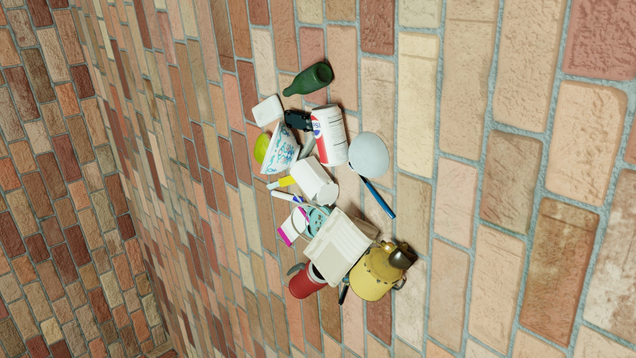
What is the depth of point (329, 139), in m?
1.01
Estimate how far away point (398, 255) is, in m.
0.99
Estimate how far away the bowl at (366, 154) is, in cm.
100.3
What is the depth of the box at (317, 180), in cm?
114.9
